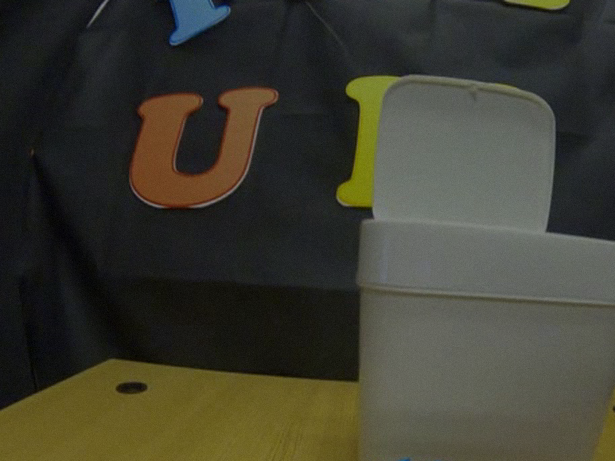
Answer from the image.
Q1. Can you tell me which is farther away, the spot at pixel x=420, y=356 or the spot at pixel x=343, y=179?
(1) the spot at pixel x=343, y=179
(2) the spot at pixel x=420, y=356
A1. (1)

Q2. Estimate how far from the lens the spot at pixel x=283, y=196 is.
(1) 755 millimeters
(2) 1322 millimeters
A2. (1)

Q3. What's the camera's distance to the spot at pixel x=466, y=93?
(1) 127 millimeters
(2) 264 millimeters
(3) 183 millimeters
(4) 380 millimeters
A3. (4)

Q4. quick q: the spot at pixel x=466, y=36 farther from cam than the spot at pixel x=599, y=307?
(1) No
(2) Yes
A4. (2)

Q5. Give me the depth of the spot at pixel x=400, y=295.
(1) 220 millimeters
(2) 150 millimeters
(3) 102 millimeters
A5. (1)

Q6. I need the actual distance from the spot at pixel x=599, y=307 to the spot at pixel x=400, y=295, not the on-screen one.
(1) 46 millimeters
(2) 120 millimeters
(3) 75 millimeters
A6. (2)

